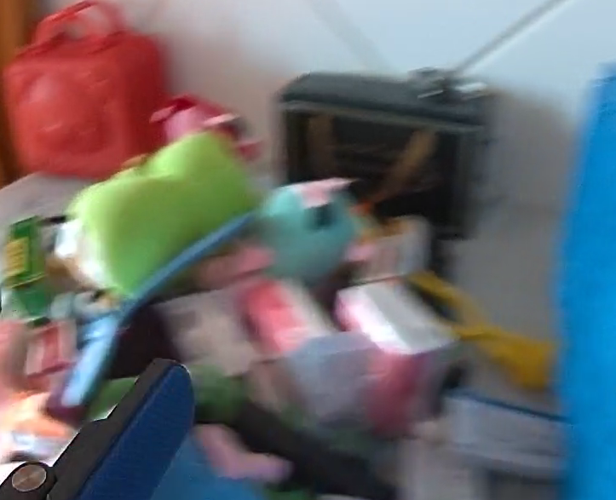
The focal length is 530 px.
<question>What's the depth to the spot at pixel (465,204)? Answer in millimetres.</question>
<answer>660 mm.</answer>
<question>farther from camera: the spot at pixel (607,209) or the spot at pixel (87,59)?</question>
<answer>The spot at pixel (87,59).</answer>
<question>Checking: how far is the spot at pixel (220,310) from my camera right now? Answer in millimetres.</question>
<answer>483 mm.</answer>
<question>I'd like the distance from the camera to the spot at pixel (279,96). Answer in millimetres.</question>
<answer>683 mm.</answer>
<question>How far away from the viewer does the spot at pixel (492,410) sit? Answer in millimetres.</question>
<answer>424 mm.</answer>
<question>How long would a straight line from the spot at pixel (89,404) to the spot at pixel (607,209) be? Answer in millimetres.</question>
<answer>392 mm.</answer>
